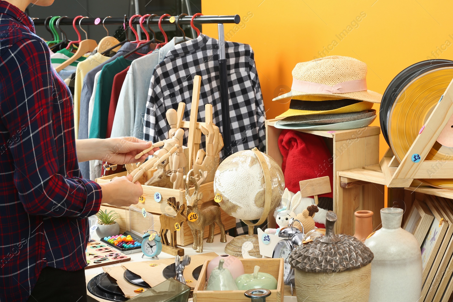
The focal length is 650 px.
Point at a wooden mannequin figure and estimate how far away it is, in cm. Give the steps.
Location: (179, 153)
Edges: (173, 109), (179, 188)
Span in pixels = √((179 - 173)² + (188 - 109)²) = 79 px
Real span ≈ 23.6 cm
Distance = focal length × real span / span in pixels = 650 × 23.6 / 79 = 194.2 cm
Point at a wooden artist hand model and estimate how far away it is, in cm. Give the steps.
Location: (210, 152)
Edges: (203, 182), (214, 125)
Span in pixels = √((214 - 203)² + (182 - 125)²) = 58 px
Real span ≈ 17.8 cm
Distance = focal length × real span / span in pixels = 650 × 17.8 / 58 = 199.5 cm
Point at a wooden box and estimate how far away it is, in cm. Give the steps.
Location: (166, 208)
Edges: (95, 179), (235, 219)
Span in pixels = √((235 - 95)² + (219 - 179)²) = 146 px
Real span ≈ 43.1 cm
Distance = focal length × real span / span in pixels = 650 × 43.1 / 146 = 191.9 cm
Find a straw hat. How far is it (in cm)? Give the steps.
Location: (331, 81)
Edges: (272, 100), (381, 94)
Span in pixels = √((381 - 272)² + (100 - 94)²) = 109 px
Real span ≈ 29.3 cm
Distance = focal length × real span / span in pixels = 650 × 29.3 / 109 = 174.7 cm
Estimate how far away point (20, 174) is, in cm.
128.3
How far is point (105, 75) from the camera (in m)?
2.272
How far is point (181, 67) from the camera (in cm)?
220.7
